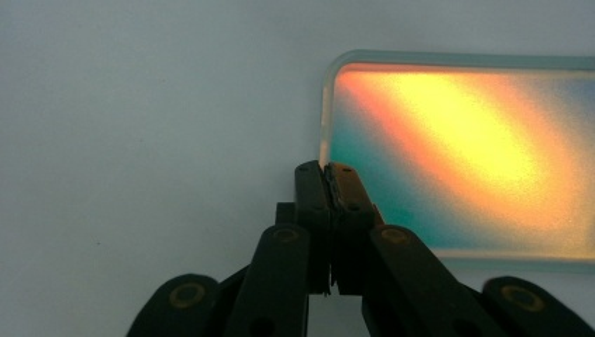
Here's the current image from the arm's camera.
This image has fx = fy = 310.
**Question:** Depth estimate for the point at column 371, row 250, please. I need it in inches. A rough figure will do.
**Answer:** ~3 inches

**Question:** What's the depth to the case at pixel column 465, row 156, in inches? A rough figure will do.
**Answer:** ~4 inches

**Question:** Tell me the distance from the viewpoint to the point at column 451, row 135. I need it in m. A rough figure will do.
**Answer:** ~0.11 metres

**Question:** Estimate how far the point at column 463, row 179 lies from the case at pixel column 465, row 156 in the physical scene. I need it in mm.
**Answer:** ~8 millimetres

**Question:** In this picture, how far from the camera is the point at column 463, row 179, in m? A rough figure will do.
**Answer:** ~0.11 metres

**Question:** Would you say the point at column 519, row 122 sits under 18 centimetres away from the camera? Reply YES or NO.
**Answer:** YES

